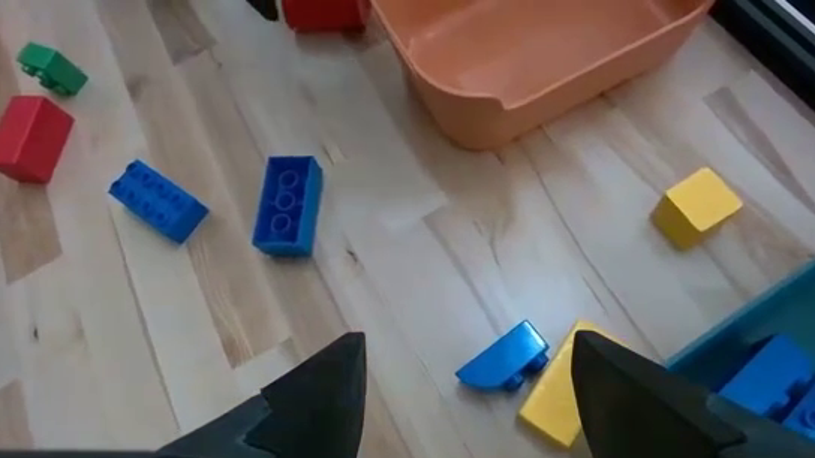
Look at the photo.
Input: L/R offset to the red block near column 29, row 141 from the tips? Report lengths in centimetres. Tell me briefly.
Output: Should be 30.6 cm to the left.
Input: how far the yellow cube near column 701, row 202 from gripper fingers
Report lengths in centimetres. Tell me briefly.
Output: roughly 22.1 cm
Input: Relative to the gripper, how far over to the left or right is the blue block near column 165, row 207? Report lengths in centimetres. Tell me briefly.
Output: Close to 18.6 cm to the left.
